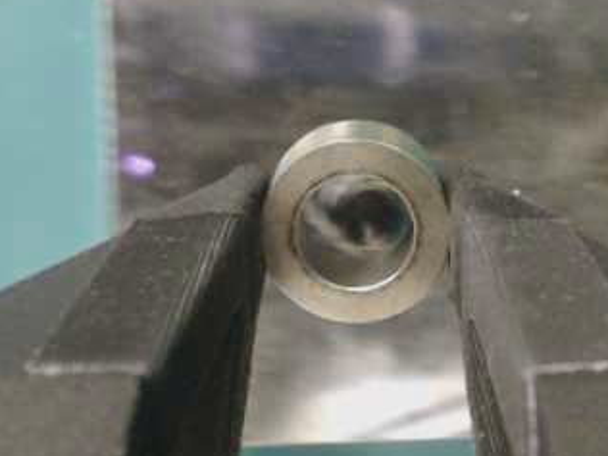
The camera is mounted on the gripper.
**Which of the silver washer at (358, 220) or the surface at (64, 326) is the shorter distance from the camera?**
The surface at (64, 326)

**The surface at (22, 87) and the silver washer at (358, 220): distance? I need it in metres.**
~0.103m

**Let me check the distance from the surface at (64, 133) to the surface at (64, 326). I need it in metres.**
~0.152m

